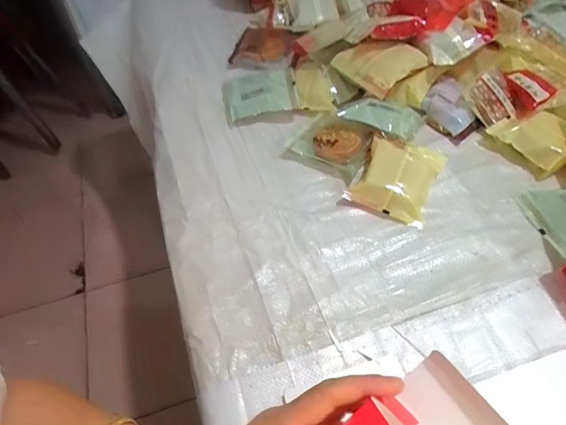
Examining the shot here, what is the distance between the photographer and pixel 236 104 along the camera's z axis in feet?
2.105

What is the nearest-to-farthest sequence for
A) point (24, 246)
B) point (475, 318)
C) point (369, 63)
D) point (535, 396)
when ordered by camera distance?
1. point (535, 396)
2. point (475, 318)
3. point (369, 63)
4. point (24, 246)

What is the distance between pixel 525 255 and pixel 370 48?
0.367 metres

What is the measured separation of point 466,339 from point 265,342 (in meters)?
0.226

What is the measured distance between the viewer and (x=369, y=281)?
0.482 m

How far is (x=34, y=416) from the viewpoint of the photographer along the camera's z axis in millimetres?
287

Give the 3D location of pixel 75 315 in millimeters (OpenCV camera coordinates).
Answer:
(-678, 336, 1269)

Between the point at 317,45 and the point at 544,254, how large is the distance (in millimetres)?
451

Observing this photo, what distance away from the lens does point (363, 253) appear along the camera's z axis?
0.503m

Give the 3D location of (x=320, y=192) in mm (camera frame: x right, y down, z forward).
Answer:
(55, -29, 564)

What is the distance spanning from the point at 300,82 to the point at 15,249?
152.8cm

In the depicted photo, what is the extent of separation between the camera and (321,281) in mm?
487

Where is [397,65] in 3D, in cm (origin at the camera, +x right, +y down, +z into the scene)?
(17.4, -22.2, 58.9)

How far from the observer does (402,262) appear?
1.606 ft

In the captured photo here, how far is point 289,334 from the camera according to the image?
1.479ft

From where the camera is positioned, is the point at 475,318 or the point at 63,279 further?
the point at 63,279

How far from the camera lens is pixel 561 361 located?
407 mm

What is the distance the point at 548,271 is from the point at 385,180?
219 millimetres

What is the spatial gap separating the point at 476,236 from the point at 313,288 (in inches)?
8.75

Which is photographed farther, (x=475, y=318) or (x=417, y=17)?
(x=417, y=17)

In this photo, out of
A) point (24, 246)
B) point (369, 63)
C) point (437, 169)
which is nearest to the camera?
point (437, 169)

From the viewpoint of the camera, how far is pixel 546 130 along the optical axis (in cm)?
54.7

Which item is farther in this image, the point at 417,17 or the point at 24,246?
the point at 24,246
